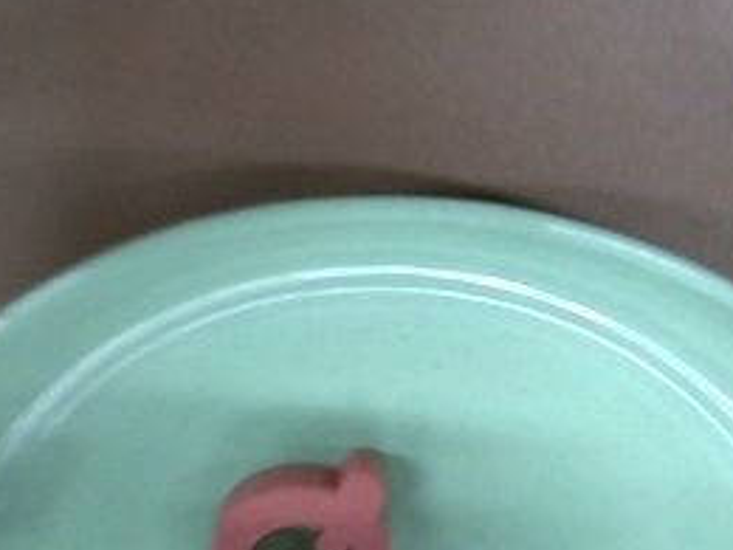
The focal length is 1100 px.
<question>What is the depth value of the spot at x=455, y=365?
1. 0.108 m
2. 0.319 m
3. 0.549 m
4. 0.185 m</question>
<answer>4</answer>
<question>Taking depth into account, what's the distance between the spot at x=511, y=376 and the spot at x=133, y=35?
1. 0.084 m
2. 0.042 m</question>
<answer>1</answer>
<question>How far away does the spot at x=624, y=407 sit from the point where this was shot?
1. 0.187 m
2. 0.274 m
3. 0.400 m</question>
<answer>1</answer>
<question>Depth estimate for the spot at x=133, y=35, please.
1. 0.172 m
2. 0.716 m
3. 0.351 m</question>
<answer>1</answer>
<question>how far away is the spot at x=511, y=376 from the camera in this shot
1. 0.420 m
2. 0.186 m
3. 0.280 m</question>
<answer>2</answer>
